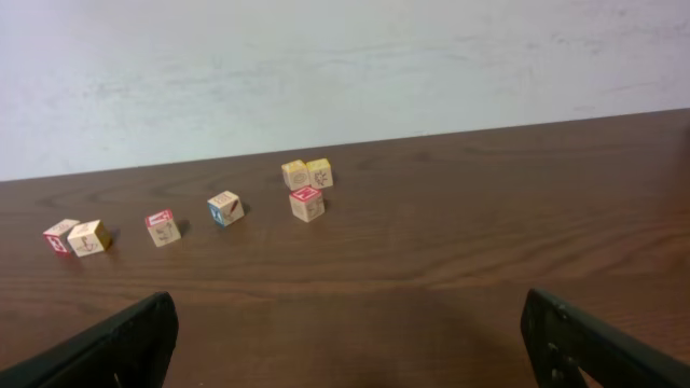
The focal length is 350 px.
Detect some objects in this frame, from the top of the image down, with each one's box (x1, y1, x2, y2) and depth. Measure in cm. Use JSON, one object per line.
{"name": "wooden alphabet block", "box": [306, 158, 333, 189], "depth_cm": 48.1}
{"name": "wooden alphabet block", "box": [281, 160, 309, 191], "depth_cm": 48.3}
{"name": "wooden alphabet block", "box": [289, 186, 325, 222], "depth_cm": 41.8}
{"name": "wooden alphabet block", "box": [208, 191, 245, 227], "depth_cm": 43.4}
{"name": "wooden alphabet block", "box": [146, 209, 181, 247], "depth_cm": 41.8}
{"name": "wooden alphabet block", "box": [43, 219, 80, 255], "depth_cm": 42.1}
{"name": "wooden alphabet block", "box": [68, 220, 111, 257], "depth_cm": 41.5}

